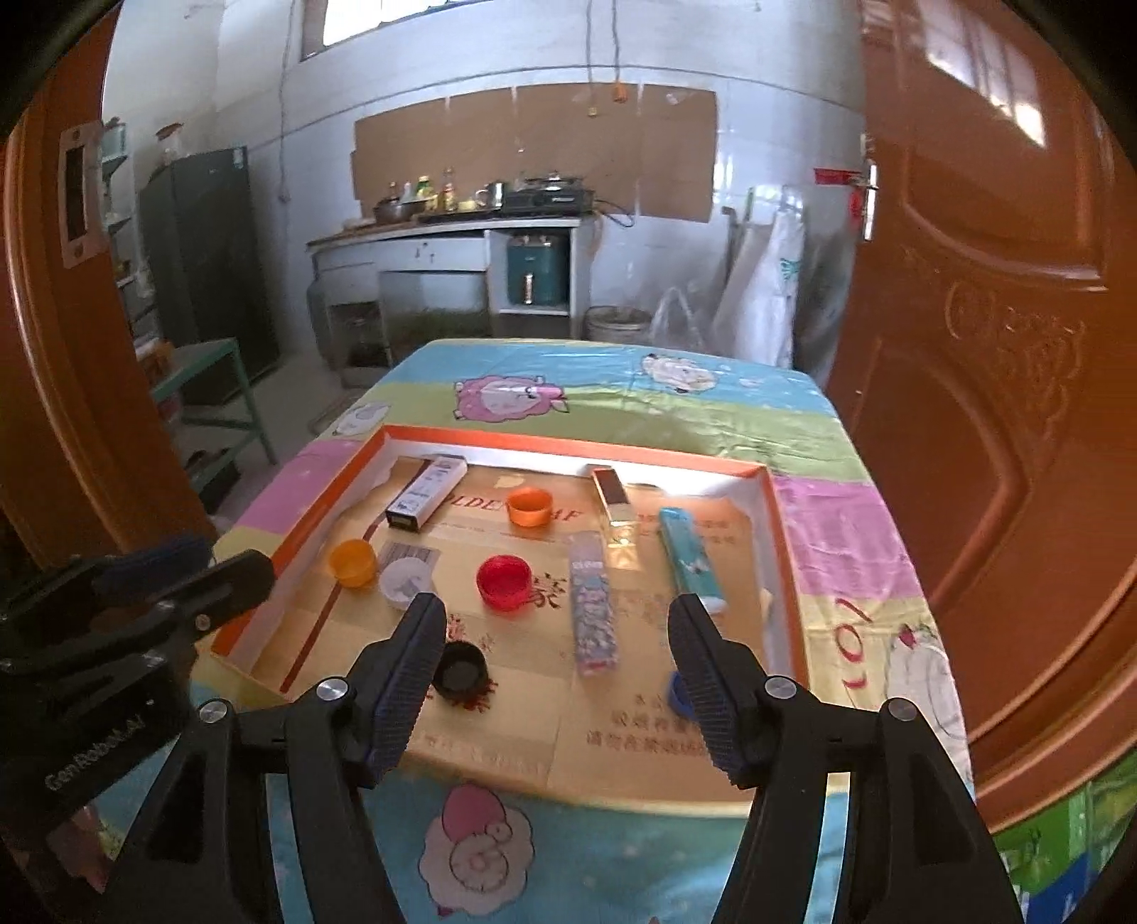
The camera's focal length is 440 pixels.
(1) How long would a straight line from the cartoon tablecloth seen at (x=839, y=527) to the orange cap seen at (x=530, y=507) be? Reply in plain English.
Solution: Just about 23.5 cm.
(2) Depth-wise, the red cap seen at (x=503, y=581) or the black-and-white box seen at (x=425, y=492): which comes first? Reply in plain English.
Solution: The red cap is closer to the camera.
(3) how far the shallow orange-rimmed tray seen at (x=775, y=541) from the black cap seen at (x=460, y=670)
Reply in plain English.
Solution: My estimate is 19.5 cm.
(4) Work out how far the white cap seen at (x=407, y=581) is from the camera's viewpoint. Reply in plain English.
Solution: Estimated at 23.4 cm.
(5) Does the yellow-orange cap seen at (x=354, y=562) or the cartoon tablecloth sit farther from the camera? Reply in plain English.
Solution: The cartoon tablecloth is more distant.
